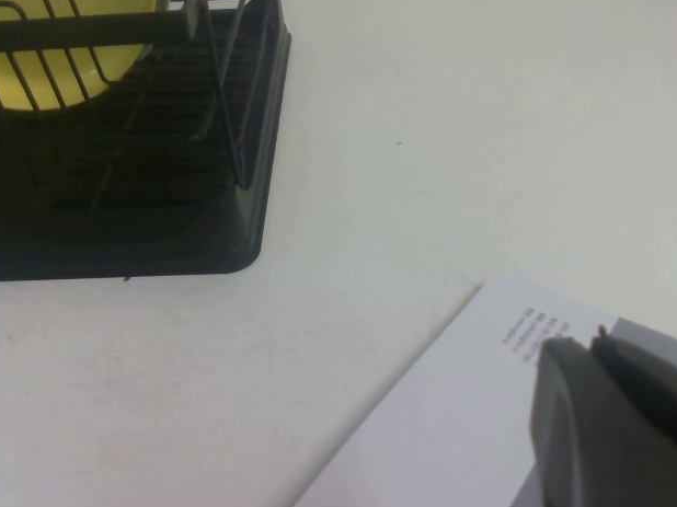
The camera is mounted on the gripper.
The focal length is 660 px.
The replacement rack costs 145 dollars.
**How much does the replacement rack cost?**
145 dollars

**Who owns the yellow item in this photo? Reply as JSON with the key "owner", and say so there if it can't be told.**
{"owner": "can't tell from the photo"}

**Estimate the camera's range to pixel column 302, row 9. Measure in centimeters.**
55.9 centimetres.

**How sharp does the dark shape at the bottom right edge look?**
It looks blurry and out of focus.

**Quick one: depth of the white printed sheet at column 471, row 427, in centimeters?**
25.1 centimetres.

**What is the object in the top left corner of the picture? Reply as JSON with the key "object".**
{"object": "black dish rack"}

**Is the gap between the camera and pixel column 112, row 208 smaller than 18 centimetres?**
No.

